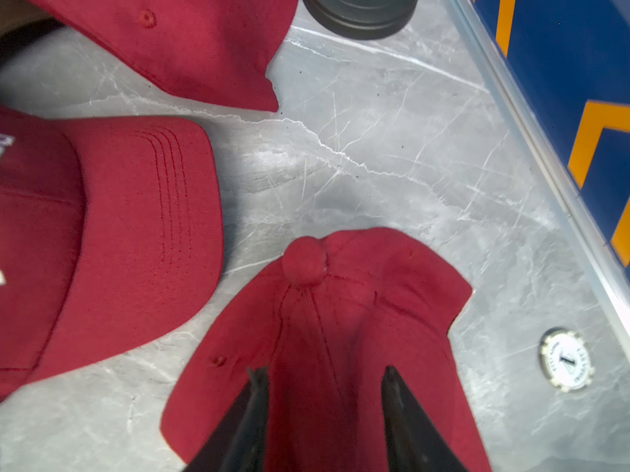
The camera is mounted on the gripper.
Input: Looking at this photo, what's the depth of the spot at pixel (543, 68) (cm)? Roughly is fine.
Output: 27 cm.
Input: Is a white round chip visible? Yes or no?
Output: Yes.
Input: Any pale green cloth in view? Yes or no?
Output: No.
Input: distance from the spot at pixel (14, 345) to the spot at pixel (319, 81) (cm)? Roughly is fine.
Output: 26 cm.
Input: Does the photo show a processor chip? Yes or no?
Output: No.
